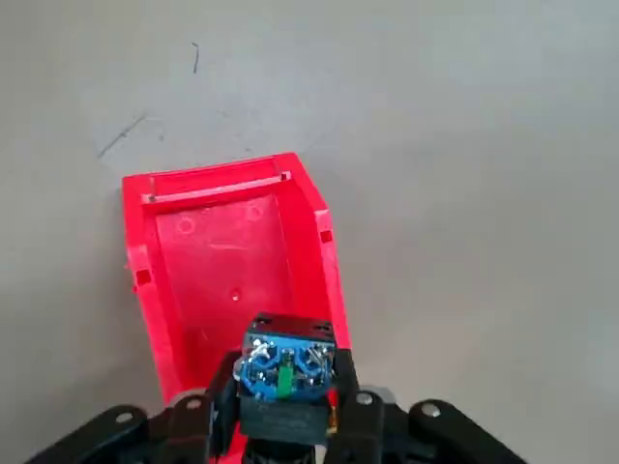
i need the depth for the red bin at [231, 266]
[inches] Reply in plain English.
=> 10.7 inches.
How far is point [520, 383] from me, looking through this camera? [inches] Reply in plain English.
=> Maybe 14.8 inches.
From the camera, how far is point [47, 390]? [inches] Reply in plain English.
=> Roughly 9.8 inches.
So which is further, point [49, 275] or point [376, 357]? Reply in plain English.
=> Point [376, 357] is the more distant one.
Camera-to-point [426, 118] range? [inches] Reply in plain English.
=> Point [426, 118] sits about 12.4 inches away.
